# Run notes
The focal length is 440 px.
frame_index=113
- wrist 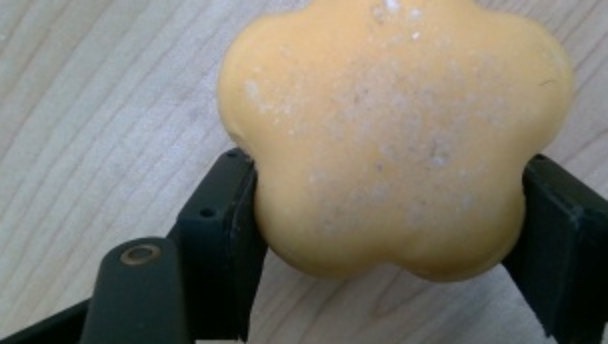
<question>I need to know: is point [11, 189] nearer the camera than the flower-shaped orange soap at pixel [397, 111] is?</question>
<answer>No.</answer>
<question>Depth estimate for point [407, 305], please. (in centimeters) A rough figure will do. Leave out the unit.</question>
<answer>12</answer>
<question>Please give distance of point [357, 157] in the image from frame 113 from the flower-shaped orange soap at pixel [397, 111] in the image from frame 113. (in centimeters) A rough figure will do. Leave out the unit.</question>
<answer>1</answer>
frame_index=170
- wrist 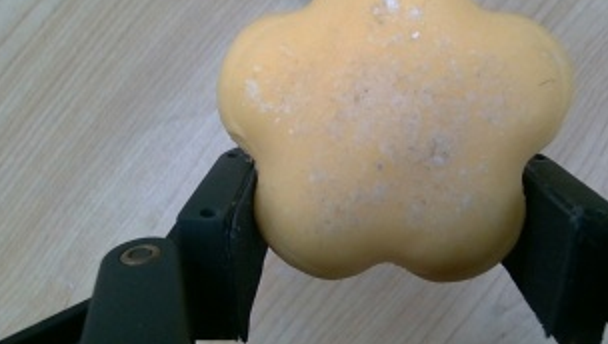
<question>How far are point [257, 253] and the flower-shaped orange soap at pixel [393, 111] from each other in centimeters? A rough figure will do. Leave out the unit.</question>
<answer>4</answer>
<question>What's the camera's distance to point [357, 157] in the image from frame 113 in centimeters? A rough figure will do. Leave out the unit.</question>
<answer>7</answer>
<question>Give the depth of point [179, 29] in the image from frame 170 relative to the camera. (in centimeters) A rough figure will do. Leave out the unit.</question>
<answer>17</answer>
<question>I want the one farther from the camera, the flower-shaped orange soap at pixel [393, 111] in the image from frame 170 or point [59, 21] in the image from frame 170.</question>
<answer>point [59, 21] in the image from frame 170</answer>
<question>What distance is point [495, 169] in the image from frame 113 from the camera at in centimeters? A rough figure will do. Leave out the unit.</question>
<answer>7</answer>
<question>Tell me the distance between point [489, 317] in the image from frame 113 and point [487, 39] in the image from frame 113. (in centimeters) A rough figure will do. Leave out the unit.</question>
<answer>8</answer>
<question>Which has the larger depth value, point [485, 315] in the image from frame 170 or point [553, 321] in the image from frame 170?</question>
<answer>point [485, 315] in the image from frame 170</answer>
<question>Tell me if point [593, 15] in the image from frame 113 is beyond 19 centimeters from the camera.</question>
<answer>No.</answer>
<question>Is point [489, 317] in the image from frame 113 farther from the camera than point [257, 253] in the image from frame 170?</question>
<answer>Yes.</answer>
